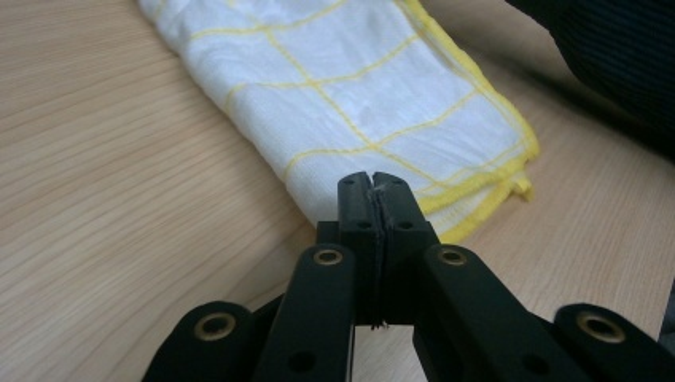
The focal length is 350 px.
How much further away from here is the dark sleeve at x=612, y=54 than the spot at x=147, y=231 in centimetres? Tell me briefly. Roughly 6.5 centimeters farther from the camera.
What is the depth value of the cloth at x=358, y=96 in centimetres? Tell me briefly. About 18.2 centimeters from the camera.
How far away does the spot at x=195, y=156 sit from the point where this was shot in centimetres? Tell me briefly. I'd estimate 14.9 centimeters.
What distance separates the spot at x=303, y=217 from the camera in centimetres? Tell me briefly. Roughly 13.8 centimeters.
